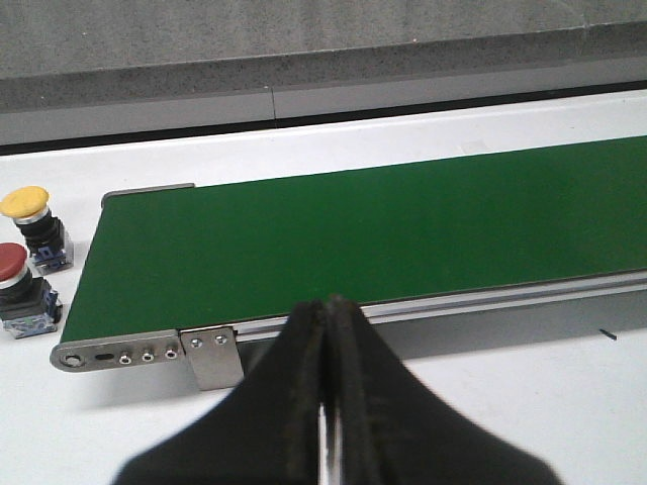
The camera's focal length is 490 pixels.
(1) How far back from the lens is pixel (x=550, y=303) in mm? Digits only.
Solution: 348
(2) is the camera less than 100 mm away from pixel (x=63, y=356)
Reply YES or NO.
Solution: NO.
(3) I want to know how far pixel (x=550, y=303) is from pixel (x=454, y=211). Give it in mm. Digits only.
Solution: 96
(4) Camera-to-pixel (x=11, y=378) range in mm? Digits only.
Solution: 374
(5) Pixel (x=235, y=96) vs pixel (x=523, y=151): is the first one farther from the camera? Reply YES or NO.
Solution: YES.
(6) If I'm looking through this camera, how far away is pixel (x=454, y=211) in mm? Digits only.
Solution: 392
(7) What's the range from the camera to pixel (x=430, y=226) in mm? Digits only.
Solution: 380
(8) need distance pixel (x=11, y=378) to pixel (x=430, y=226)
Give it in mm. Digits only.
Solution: 335
